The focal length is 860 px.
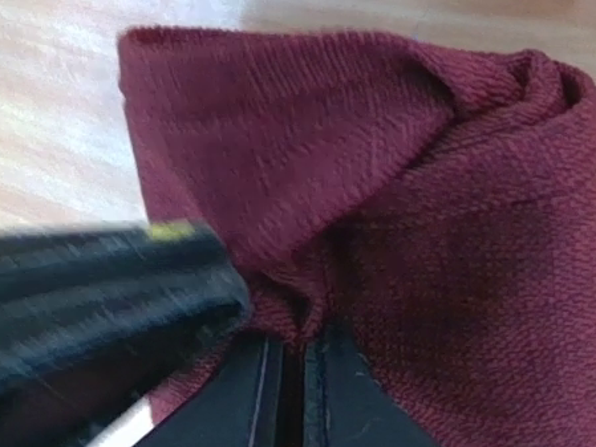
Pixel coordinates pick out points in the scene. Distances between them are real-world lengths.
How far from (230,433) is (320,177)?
4.5 centimetres

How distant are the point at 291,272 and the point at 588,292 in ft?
0.147

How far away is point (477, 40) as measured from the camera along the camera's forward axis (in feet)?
0.451

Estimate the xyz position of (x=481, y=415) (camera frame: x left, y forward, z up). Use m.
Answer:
(-0.029, 0.135, -0.030)

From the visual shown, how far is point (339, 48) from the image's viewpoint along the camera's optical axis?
0.124m

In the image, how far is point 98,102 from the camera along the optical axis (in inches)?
6.73

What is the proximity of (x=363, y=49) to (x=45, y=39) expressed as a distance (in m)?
0.078

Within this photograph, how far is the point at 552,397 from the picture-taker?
131mm

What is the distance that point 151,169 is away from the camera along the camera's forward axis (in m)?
0.139

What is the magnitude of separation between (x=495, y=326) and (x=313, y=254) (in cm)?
3.0

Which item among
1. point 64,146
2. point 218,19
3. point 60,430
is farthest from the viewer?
point 64,146

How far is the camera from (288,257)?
130 mm

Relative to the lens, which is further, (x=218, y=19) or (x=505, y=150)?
(x=218, y=19)

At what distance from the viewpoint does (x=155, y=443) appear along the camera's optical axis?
90 millimetres

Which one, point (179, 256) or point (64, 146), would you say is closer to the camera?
point (179, 256)

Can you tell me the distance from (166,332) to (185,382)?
0.019 meters

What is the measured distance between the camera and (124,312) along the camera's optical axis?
0.100m

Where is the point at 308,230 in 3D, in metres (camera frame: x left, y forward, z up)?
(-0.002, 0.126, -0.001)

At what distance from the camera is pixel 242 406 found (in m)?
0.102

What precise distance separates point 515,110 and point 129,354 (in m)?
0.065

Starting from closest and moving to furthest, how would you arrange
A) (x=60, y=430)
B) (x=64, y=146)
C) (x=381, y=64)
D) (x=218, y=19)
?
(x=60, y=430)
(x=381, y=64)
(x=218, y=19)
(x=64, y=146)

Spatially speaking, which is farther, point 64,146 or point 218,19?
point 64,146

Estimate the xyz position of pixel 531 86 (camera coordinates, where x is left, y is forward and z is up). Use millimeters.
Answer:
(-35, 127, 20)
